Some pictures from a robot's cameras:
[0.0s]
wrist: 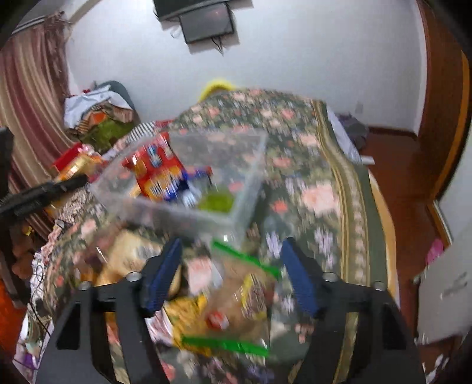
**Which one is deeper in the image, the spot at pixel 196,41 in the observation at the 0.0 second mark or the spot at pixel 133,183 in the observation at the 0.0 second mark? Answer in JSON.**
{"answer": "spot at pixel 196,41 in the observation at the 0.0 second mark"}

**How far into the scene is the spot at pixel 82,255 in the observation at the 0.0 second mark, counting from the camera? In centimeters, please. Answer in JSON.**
{"answer_cm": 16.0}

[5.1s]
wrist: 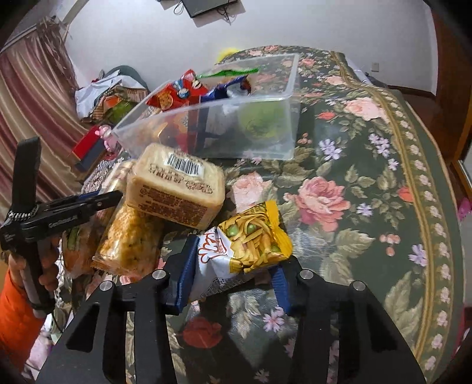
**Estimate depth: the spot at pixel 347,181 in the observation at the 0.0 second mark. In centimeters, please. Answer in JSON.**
{"answer_cm": 22.6}

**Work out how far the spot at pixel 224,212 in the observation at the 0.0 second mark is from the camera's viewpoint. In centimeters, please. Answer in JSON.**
{"answer_cm": 21.3}

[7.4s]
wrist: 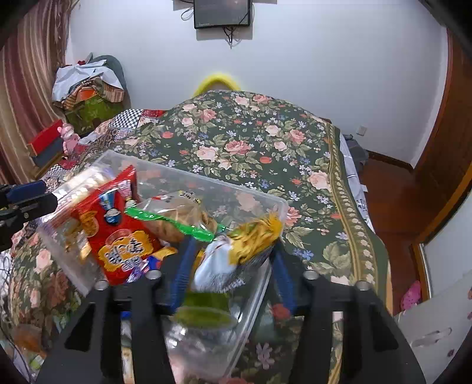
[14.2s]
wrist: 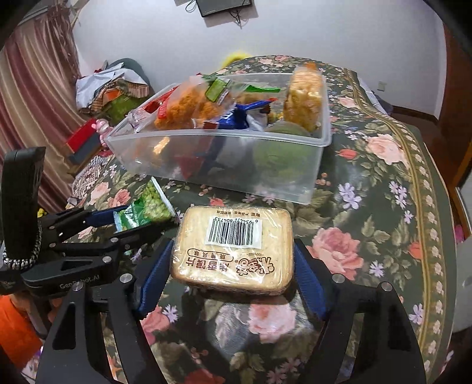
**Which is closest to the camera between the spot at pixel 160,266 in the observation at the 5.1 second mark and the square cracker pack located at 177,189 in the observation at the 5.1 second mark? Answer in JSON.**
{"answer": "square cracker pack located at 177,189 in the observation at the 5.1 second mark"}

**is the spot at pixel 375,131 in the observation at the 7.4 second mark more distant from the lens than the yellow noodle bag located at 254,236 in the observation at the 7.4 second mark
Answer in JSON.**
{"answer": true}

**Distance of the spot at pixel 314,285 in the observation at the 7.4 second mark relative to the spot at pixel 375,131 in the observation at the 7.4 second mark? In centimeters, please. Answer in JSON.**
{"answer_cm": 183.8}

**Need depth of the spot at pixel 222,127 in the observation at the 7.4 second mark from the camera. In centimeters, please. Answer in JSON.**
{"answer_cm": 48.1}

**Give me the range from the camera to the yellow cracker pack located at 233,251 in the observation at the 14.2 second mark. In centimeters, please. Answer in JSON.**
{"answer_cm": 10.3}

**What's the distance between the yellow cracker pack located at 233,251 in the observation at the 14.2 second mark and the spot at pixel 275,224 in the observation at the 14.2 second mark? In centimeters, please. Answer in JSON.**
{"answer_cm": 3.1}

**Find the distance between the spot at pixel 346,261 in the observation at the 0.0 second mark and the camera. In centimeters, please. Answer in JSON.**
{"answer_cm": 16.9}

